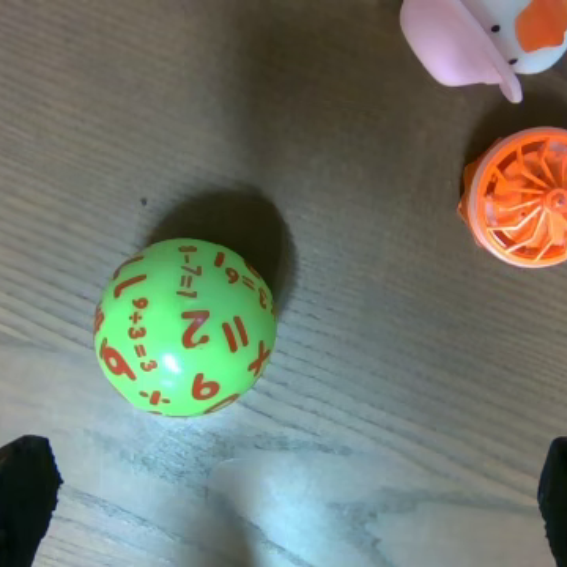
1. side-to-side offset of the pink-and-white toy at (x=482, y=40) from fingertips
Right by 6.2 cm
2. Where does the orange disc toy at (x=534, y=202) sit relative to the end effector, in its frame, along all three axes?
Right by 9.0 cm, then up by 1.7 cm, then forward by 11.0 cm
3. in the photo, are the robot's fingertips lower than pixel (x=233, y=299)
Yes
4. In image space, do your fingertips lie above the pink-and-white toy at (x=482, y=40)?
No
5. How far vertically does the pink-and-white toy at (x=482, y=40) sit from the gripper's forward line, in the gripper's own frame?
Up by 7.1 cm
